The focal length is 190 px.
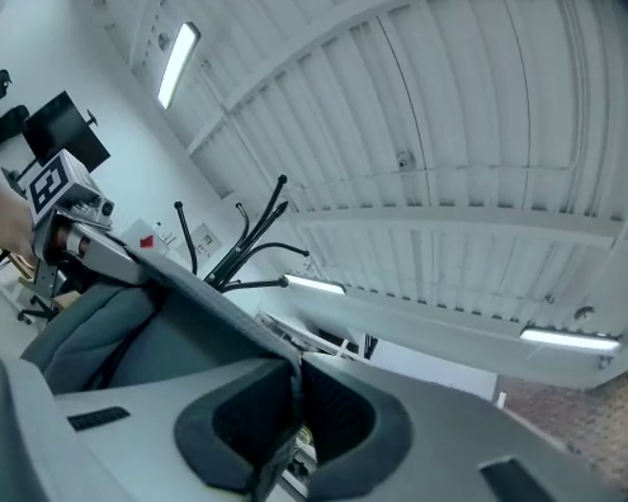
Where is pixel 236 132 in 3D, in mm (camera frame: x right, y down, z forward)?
(-787, -1260, 1731)

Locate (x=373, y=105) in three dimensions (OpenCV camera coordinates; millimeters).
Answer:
(444, -1027, 1164)

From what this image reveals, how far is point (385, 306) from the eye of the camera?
2766mm

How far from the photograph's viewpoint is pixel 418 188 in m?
1.463

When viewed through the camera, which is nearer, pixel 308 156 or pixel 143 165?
pixel 308 156

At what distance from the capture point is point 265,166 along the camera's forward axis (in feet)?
7.225

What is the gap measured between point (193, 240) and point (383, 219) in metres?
2.632

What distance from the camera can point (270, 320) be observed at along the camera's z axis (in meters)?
3.824

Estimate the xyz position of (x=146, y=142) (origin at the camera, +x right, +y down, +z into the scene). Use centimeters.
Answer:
(-249.5, -169.4, 204.8)

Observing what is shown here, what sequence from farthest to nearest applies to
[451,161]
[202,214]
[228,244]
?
[228,244] → [202,214] → [451,161]

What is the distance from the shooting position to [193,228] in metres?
2.750

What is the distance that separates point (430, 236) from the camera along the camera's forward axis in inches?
67.64

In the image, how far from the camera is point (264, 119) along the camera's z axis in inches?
66.19

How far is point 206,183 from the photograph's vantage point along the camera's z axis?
9.439ft

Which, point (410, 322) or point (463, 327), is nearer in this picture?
point (463, 327)

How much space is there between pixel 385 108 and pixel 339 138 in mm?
462

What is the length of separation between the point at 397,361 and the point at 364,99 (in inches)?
234.49

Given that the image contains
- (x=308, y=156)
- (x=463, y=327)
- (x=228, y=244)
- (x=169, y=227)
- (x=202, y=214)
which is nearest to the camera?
(x=308, y=156)

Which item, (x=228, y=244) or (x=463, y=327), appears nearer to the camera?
(x=463, y=327)

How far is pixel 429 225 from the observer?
1434 millimetres

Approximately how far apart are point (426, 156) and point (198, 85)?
2.540 meters

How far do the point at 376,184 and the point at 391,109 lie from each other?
2.130ft

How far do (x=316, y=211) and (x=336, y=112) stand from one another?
3.843ft
